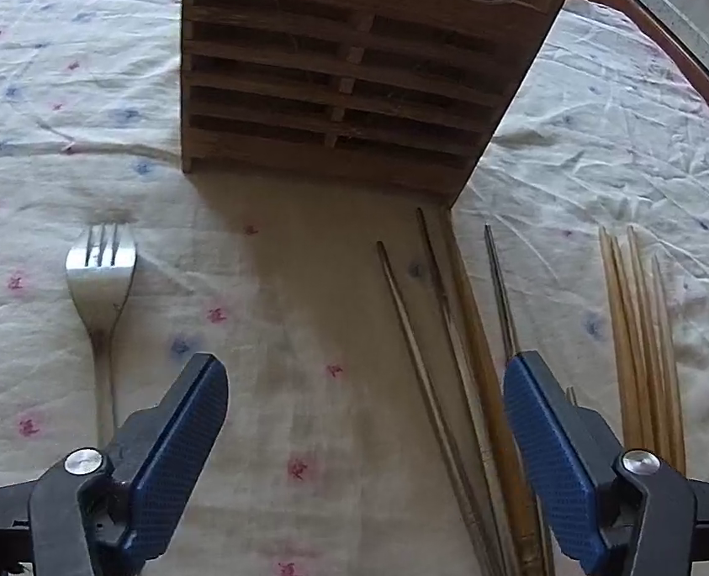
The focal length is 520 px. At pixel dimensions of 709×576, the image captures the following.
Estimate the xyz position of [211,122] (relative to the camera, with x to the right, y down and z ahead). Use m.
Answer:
(-0.063, -0.072, 0.214)

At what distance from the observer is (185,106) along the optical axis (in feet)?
0.674

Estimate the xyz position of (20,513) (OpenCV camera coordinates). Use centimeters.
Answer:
(-5.4, 3.8, 6.6)

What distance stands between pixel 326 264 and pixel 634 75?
42.4cm

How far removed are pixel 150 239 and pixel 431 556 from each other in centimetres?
16.7

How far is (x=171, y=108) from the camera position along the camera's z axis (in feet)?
0.837

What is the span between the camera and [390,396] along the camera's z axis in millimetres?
197

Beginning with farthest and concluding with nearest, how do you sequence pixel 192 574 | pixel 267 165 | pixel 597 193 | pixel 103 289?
pixel 597 193, pixel 267 165, pixel 103 289, pixel 192 574

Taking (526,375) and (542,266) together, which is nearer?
(526,375)

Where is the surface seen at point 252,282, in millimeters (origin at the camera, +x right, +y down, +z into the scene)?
(-42, -2, 210)

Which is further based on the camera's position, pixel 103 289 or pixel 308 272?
pixel 308 272

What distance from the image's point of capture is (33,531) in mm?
58

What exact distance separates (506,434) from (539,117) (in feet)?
0.785

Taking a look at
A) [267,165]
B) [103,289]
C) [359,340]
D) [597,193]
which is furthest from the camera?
[597,193]

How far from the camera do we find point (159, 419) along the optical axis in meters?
0.088

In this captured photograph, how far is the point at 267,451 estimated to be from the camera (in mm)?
174

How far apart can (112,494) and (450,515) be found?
136 mm

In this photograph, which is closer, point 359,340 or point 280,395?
point 280,395

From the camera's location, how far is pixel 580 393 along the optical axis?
0.713 feet

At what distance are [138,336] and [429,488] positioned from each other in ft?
0.396

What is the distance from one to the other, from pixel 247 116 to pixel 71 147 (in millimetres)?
95

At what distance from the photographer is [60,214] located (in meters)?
0.203

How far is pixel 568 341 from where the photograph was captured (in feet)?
0.762
